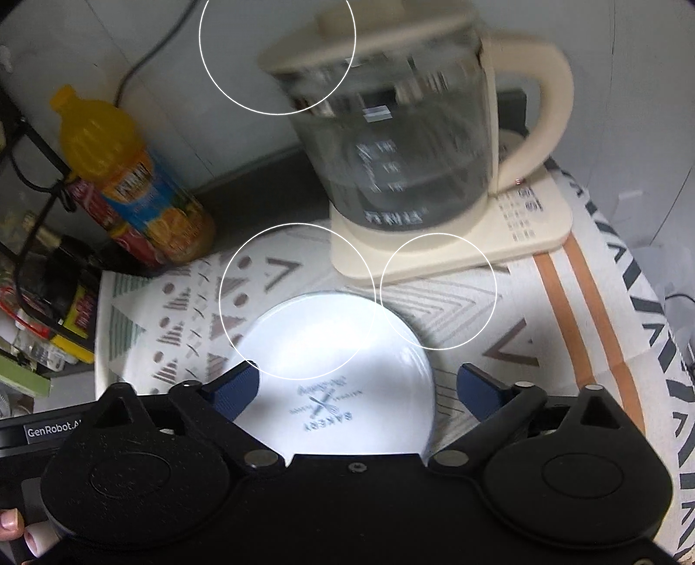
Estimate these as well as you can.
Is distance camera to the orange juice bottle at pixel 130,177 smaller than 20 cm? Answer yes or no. No
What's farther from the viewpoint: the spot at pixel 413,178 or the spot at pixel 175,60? That would be the spot at pixel 175,60.
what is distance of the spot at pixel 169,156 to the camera 34.0 cm.
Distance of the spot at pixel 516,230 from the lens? 24.3 cm or so.
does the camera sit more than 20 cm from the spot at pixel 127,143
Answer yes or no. Yes
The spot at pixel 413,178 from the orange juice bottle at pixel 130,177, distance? About 28.3 cm apart.
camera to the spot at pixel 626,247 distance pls 22.4 cm or so.
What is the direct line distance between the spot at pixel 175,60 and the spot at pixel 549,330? About 43.6 cm, straight-line.
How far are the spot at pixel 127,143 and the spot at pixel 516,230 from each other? 38.1 cm
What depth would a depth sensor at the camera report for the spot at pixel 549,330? That's 22.0 cm.
